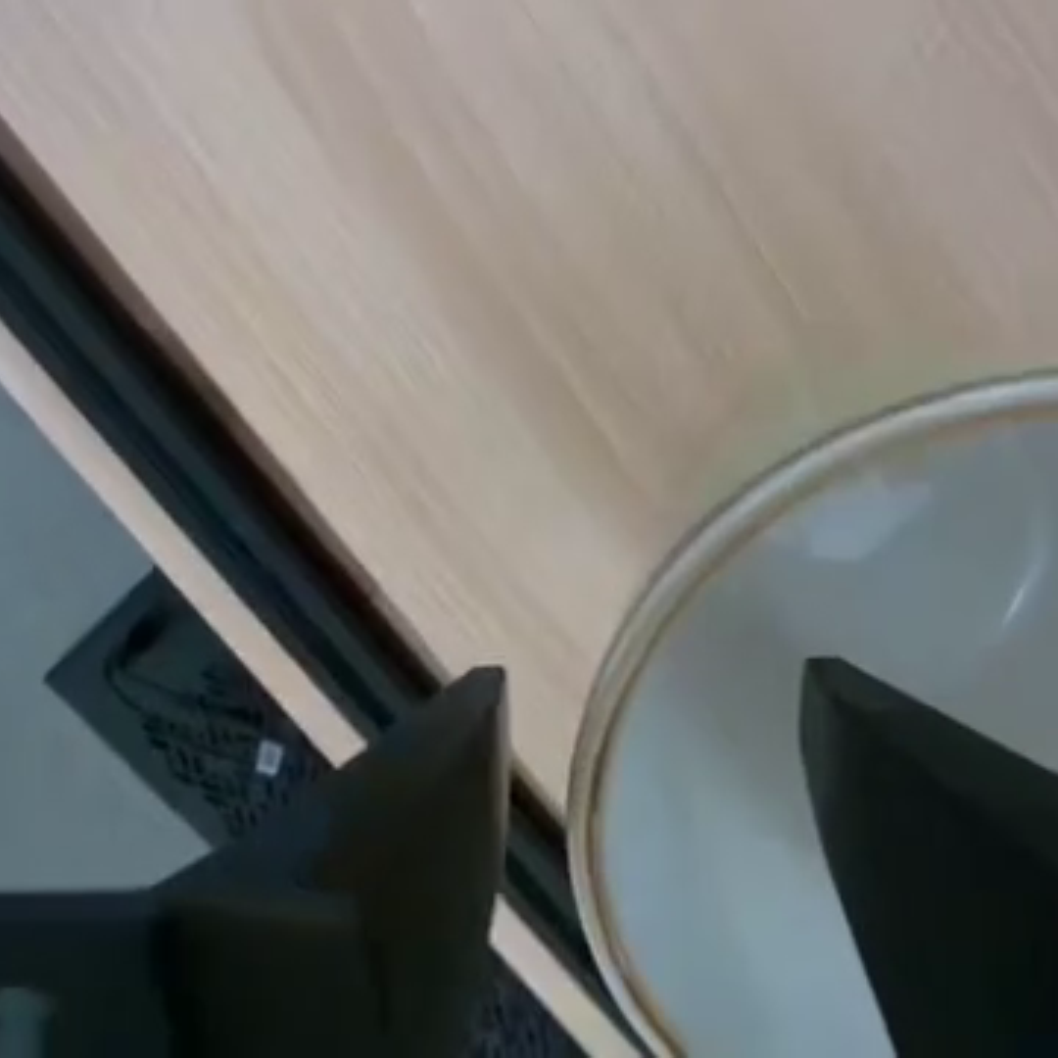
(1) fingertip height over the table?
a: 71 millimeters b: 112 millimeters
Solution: b
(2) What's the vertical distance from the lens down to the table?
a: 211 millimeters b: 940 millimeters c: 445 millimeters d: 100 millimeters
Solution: a
